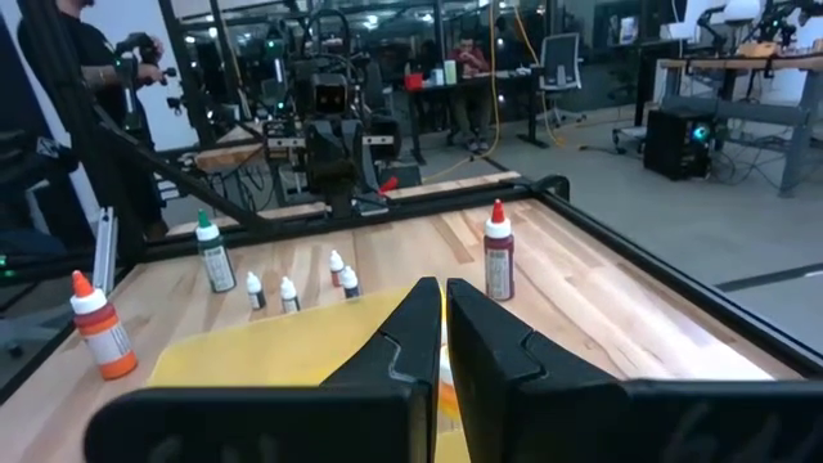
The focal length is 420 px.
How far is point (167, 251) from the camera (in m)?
0.724
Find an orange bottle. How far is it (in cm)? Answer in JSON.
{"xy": [98, 326], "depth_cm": 41.5}
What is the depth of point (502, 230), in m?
0.468
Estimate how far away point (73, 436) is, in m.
0.369
